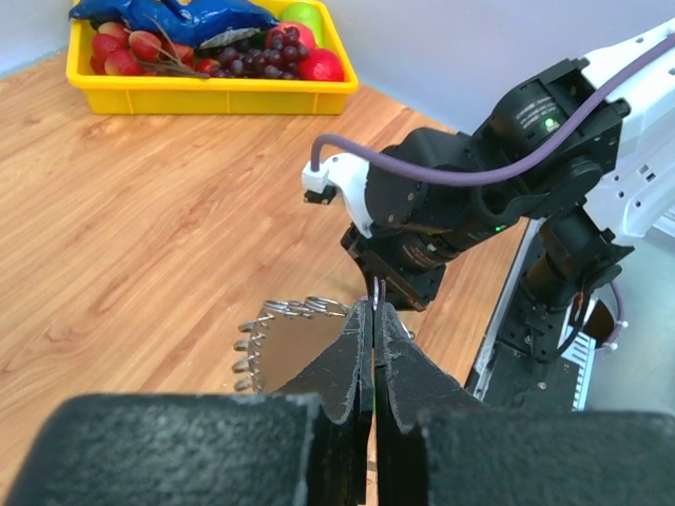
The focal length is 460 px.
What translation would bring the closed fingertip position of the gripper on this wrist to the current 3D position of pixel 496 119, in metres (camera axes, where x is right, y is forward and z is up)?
(0.099, 0.161, 0.112)

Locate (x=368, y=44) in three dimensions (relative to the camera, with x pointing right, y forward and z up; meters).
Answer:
(0.057, 0.812, 0.371)

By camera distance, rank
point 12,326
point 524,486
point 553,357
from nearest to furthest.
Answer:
1. point 524,486
2. point 12,326
3. point 553,357

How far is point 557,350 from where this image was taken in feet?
1.691

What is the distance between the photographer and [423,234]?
363 mm

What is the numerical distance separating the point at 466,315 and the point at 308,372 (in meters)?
0.478

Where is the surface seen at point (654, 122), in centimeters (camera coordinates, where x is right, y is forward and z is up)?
(20.6, 27.8, 8.5)

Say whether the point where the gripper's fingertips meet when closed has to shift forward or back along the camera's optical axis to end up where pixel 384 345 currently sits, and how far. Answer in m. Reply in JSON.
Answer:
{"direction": "back", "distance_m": 0.045}

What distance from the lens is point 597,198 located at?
0.439m

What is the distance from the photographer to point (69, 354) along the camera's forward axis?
0.439 meters

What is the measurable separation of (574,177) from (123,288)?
43.2 centimetres

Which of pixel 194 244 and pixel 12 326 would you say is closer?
pixel 12 326

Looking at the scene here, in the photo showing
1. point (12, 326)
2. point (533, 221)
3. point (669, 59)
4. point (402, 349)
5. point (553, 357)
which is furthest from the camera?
point (533, 221)

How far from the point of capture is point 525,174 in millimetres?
292

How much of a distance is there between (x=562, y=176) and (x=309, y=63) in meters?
0.491

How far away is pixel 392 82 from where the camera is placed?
2.739 feet

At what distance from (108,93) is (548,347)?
2.054 ft

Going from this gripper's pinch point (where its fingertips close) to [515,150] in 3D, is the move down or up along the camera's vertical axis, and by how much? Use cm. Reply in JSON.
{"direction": "up", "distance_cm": 8.8}

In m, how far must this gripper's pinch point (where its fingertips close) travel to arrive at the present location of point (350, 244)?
0.258

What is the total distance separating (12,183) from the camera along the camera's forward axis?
54.2 centimetres

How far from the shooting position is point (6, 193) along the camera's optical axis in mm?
533

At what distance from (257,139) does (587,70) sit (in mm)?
462

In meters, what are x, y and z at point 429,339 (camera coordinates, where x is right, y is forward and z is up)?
(0.105, 0.508, -0.098)

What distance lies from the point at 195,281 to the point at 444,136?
32.4 cm

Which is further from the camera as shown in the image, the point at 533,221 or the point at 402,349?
the point at 533,221

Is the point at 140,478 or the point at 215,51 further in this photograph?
the point at 215,51

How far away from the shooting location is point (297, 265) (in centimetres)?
54.0
